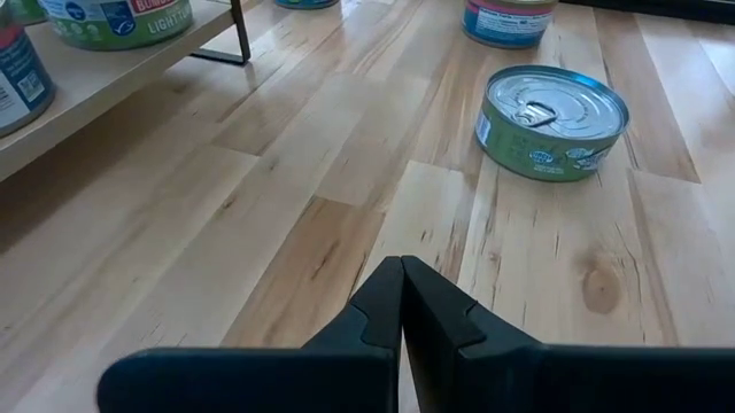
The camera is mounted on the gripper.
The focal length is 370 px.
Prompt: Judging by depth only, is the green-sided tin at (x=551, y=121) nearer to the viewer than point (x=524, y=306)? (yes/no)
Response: No

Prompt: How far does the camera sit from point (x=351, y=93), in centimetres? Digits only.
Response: 28.4

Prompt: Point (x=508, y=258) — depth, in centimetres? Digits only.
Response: 18.2

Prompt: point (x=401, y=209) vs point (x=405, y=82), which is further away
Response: point (x=405, y=82)

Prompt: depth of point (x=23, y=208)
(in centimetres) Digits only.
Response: 19.7

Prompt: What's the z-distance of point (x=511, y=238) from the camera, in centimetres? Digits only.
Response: 19.1

